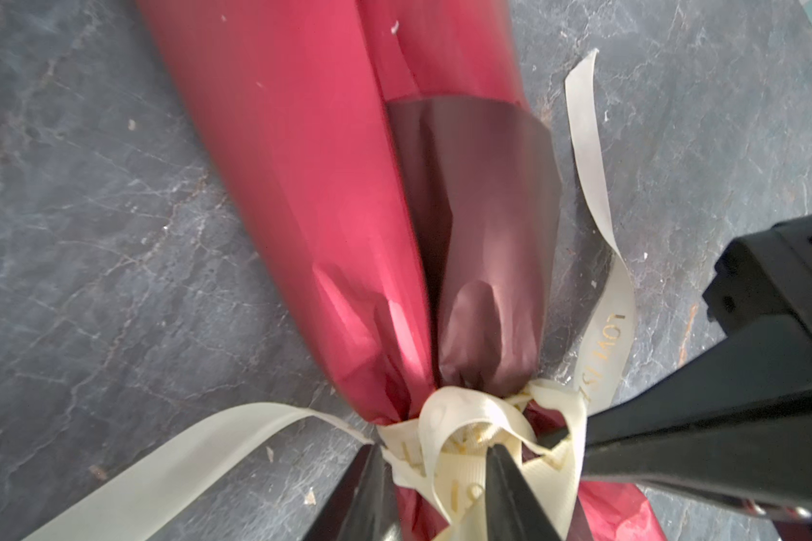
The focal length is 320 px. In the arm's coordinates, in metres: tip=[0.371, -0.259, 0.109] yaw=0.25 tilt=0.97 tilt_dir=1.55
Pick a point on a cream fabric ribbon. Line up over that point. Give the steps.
Cream fabric ribbon: pixel (435, 447)
Going straight down, the gripper lands at: (431, 466)
Gap right in the picture ≈ 0.000 m
Gap up in the picture ≈ 0.005 m
Picture right, in the arm's axes = (cos(yaw), sin(yaw)) = (cos(0.25), sin(0.25)) = (0.969, 0.247)
Picture up, in the arm's axes = (-sin(yaw), cos(yaw)) = (-0.247, 0.969)
Move = gap right · picture right + gap up · picture up = 0.000 · (0.969, 0.247) + 0.005 · (-0.247, 0.969) = (-0.001, 0.005) m
Goal = tip + move = (0.371, -0.259) + (-0.001, 0.005) = (0.370, -0.254) m
Length of the move = √((-0.001)² + 0.005²) = 0.005 m
Lined up before moving (within 0.02 m)? 0.005 < 0.02, so yes
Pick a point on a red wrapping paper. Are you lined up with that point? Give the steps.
Red wrapping paper: pixel (291, 73)
Going straight down, the gripper lands at: (431, 466)
Gap right in the picture ≈ -0.053 m
Gap up in the picture ≈ 0.085 m
Picture right, in the arm's axes = (cos(yaw), sin(yaw)) = (cos(0.25), sin(0.25)) = (0.969, 0.247)
Picture up, in the arm's axes = (-sin(yaw), cos(yaw)) = (-0.247, 0.969)
Move = gap right · picture right + gap up · picture up = -0.053 · (0.969, 0.247) + 0.085 · (-0.247, 0.969) = (-0.072, 0.069) m
Goal = tip + move = (0.371, -0.259) + (-0.072, 0.069) = (0.299, -0.190) m
Length of the move = √((-0.072)² + 0.069²) = 0.100 m
Lined up (within 0.02 m)? 0.100 ≥ 0.02, so no
